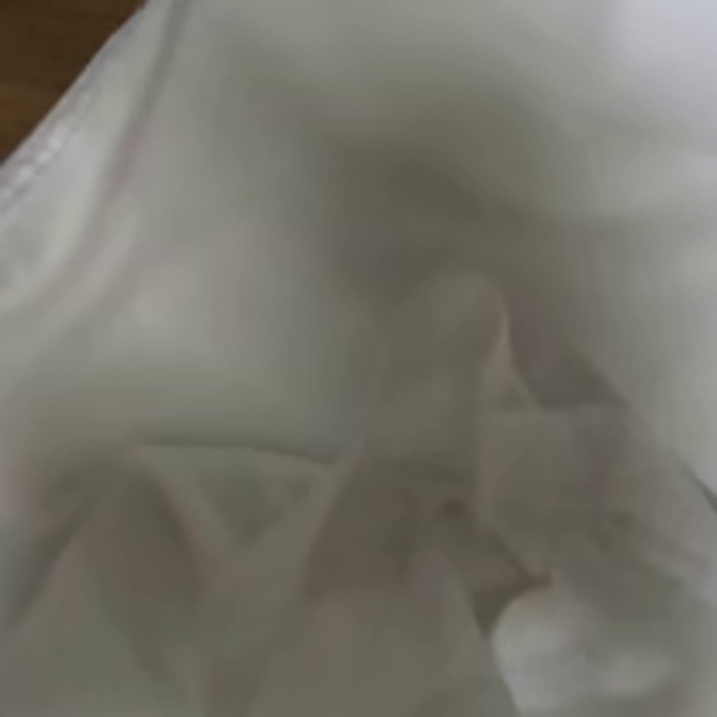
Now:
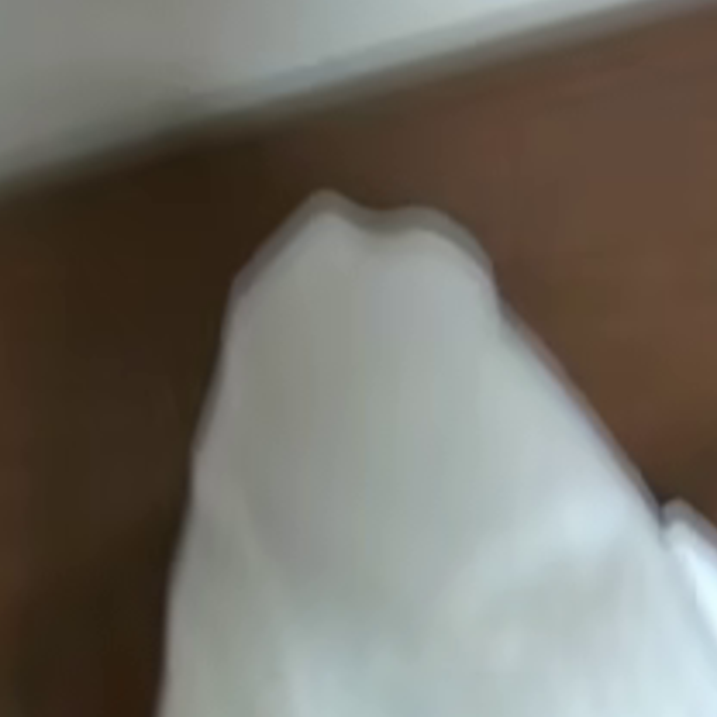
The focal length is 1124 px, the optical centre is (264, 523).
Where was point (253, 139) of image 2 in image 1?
out of view
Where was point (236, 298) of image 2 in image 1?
out of view
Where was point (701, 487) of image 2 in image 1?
out of view
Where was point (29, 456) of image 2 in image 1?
out of view
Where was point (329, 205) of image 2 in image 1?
out of view
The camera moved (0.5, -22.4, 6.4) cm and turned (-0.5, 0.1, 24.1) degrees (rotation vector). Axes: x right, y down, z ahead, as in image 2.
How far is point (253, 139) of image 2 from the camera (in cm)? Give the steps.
Same point in image 1: out of view, so can't triangulate
Depth by eye ≈ 21.6 cm
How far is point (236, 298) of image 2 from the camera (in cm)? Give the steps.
Same point in image 1: out of view, so can't triangulate
Depth by eye ≈ 20.9 cm
